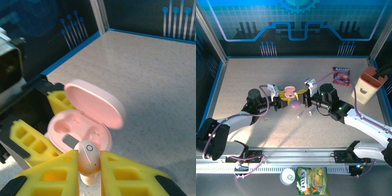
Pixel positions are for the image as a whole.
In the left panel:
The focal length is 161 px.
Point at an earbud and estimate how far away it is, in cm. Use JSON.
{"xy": [89, 157], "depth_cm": 9.0}
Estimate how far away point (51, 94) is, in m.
0.175
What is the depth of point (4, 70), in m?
0.134
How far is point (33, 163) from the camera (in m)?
0.127
